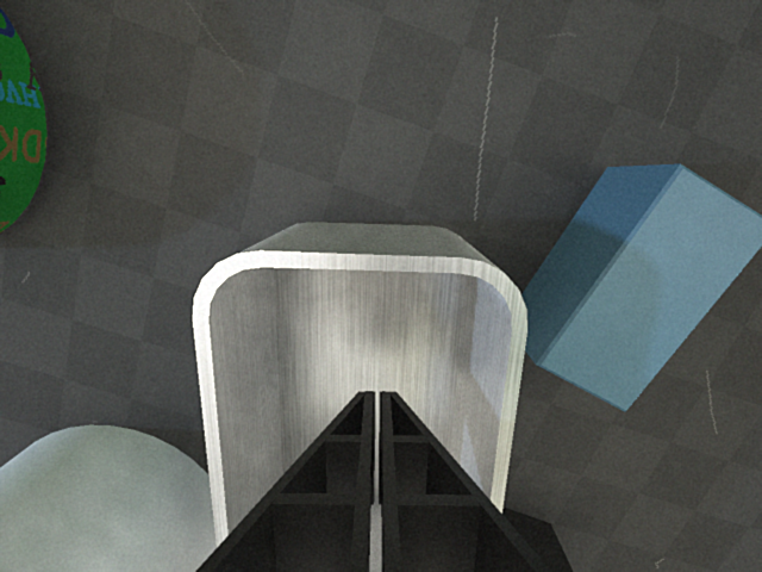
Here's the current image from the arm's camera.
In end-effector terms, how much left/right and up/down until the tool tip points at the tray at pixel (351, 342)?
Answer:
0.9 cm left; 0.8 cm up
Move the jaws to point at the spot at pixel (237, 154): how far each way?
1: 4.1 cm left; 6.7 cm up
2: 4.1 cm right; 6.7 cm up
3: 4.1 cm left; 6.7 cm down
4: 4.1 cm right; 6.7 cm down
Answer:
1
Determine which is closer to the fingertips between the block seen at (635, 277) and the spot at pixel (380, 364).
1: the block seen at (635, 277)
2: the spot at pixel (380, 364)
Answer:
2
